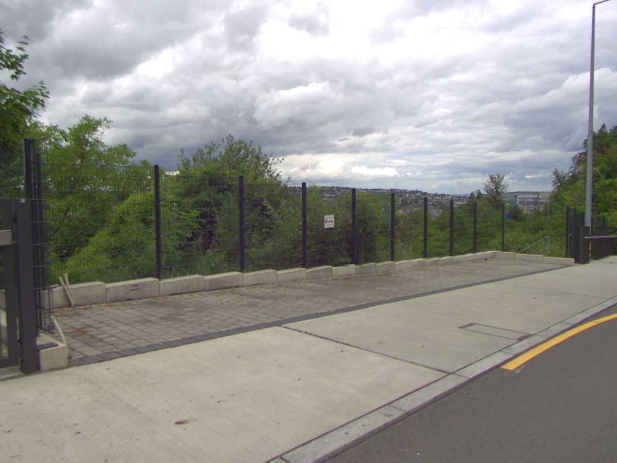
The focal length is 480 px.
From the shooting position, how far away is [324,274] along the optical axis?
466 inches

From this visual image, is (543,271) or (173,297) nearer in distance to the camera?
(173,297)

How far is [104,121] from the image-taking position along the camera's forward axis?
65.0 feet

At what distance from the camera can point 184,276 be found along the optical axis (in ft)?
28.9

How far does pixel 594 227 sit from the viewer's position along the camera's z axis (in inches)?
840

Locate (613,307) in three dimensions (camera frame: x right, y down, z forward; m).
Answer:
(5.57, 1.34, 9.64)

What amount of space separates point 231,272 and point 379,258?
6.26 m

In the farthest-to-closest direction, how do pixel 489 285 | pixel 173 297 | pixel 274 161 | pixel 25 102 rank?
1. pixel 274 161
2. pixel 489 285
3. pixel 25 102
4. pixel 173 297

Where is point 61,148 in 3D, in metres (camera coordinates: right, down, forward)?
(-11.57, -3.75, 21.40)

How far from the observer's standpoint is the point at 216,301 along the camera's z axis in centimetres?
797

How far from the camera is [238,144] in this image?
2470cm

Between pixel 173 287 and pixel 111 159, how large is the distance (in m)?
12.5

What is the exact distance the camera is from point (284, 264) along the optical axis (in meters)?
11.2

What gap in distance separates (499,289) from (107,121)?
647 inches

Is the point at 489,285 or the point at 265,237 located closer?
the point at 489,285

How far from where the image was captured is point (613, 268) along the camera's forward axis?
17481 millimetres

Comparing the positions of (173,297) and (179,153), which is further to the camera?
(179,153)

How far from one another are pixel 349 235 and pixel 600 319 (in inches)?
249

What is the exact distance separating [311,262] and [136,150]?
1301cm

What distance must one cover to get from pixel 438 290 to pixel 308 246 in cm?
379

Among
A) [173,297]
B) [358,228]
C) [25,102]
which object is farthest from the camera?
[358,228]

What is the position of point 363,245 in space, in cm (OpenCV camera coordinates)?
(151, 37, 1391)

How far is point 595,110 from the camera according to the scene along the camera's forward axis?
21051 millimetres
